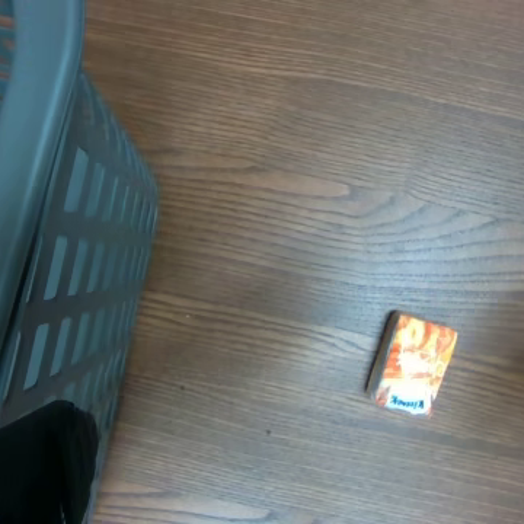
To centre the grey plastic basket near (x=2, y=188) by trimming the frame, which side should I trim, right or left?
Right
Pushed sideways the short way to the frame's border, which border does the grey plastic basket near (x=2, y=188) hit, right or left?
Left
